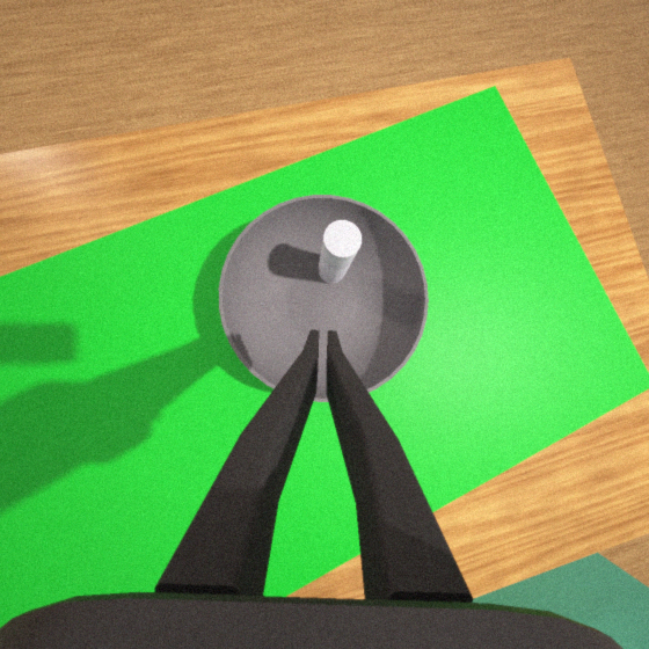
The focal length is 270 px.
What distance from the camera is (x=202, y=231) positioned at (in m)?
0.28

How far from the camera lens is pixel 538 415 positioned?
0.29 metres

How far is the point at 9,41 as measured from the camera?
1077mm

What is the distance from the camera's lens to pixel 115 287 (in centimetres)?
26.6

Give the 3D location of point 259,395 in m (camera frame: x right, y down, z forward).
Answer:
(-0.064, 0.069, 0.266)

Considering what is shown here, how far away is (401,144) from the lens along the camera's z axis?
11.95 inches

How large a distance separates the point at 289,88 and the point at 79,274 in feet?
4.24

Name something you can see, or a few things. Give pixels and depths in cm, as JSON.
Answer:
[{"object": "bowl", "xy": [299, 300], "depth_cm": 27.4}, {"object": "cylinder", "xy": [338, 249], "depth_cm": 19.9}]

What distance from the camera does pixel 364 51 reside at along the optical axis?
1.19 m

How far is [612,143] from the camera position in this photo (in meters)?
1.24

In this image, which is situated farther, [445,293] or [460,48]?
[460,48]

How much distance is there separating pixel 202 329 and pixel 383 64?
1512 millimetres

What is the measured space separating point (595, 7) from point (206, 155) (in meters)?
2.20

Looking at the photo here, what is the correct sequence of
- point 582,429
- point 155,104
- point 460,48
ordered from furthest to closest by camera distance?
point 460,48, point 155,104, point 582,429

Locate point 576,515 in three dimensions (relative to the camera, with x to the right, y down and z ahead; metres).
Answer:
(0.258, 0.195, 0.281)

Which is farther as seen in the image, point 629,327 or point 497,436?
point 629,327

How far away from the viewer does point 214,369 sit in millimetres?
266

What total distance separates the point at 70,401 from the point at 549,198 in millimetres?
538
